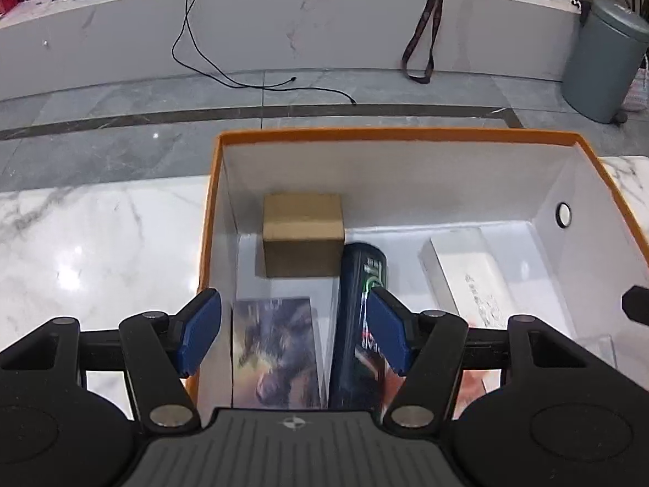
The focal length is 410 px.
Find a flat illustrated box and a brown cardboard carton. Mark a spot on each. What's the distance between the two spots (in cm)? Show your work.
Flat illustrated box: at (278, 351), depth ≈ 25.8 cm
Brown cardboard carton: at (303, 236), depth ≈ 28.1 cm
Difference in the image plane ≈ 7.7 cm
Depth difference = 28.1 - 25.8 = 2.3 cm
Total distance = √(difference in the image plane² + depth difference²) = √(7.7² + 2.3²) = 8.0 cm
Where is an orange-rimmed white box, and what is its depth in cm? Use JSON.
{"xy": [402, 135], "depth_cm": 27.3}
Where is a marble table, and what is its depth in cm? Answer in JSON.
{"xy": [44, 239], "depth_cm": 35.3}
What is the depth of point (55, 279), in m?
0.323
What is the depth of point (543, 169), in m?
0.299
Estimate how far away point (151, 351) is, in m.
0.079
